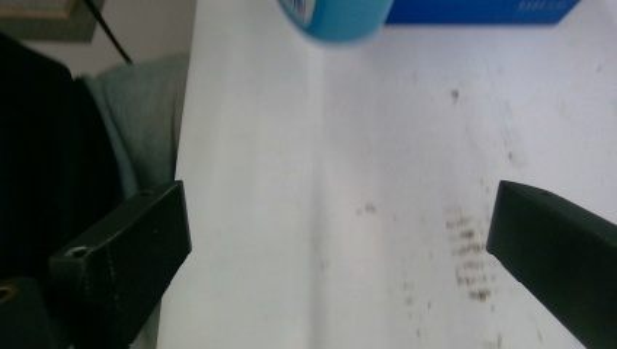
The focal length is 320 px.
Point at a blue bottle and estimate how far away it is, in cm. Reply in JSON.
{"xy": [336, 21], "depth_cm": 13.7}
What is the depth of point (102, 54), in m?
1.073
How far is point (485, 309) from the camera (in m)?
0.233
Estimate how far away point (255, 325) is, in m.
0.226
